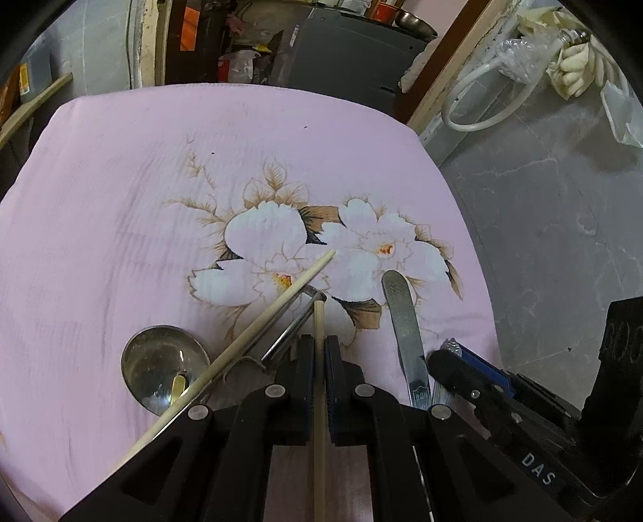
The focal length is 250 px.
Input: What is the depth separation between the ladle at pixel [164, 368] and the chopstick at pixel [319, 321], the farther of the two?
Output: Depth difference is 3.9 centimeters.
Input: What is the depth separation between the point at [278, 482] and the point at [299, 315], the farther of the two?
Output: Depth difference is 4.4 centimeters.
Input: What is the depth separation between the point at [136, 294] and the point at [498, 326], the farther of the two?
Output: Depth difference is 34.9 centimeters.
Input: What is the depth separation between the point at [196, 230] and the point at [479, 194], the farther of the two?
Output: Depth difference is 37.8 centimeters.
Input: Checking: how far is the point at [336, 211] from my camera right now?
Output: I'd say 17.0 centimeters.
